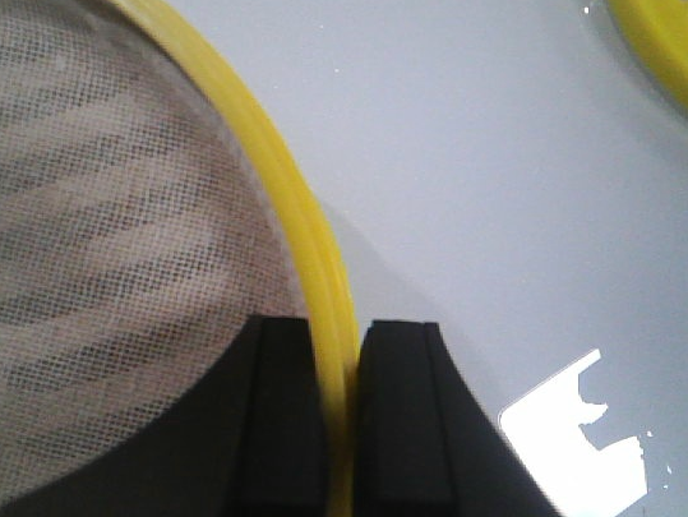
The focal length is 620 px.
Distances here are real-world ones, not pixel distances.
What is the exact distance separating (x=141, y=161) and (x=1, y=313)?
48mm

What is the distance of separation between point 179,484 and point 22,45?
4.76 inches

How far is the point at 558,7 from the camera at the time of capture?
0.26 m

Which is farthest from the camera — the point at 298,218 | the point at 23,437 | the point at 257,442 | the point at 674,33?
the point at 674,33

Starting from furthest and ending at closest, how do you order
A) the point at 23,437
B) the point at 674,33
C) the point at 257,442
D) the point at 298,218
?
the point at 674,33
the point at 23,437
the point at 298,218
the point at 257,442

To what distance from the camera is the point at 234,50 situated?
0.25m

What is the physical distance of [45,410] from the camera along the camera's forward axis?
14.5cm

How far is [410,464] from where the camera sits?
7.8cm

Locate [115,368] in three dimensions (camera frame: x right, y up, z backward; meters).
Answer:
(-0.053, -0.025, -0.147)

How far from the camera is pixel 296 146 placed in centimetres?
24.8

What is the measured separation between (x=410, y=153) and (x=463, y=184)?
0.081 feet

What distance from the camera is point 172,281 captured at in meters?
0.15

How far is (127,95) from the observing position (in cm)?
14.8

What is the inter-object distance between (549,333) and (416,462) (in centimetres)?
18.0

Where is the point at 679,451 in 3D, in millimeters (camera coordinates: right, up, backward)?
(126, -72, -241)

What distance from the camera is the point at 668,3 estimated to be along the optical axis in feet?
0.80

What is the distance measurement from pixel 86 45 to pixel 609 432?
0.22 m

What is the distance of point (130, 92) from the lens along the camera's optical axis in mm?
148

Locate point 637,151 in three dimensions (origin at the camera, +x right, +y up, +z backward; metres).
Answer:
(0.121, 0.044, -0.257)

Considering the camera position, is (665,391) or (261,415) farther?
(665,391)

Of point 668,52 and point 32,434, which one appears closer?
point 32,434

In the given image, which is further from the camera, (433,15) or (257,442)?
(433,15)

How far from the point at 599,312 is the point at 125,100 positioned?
190 mm
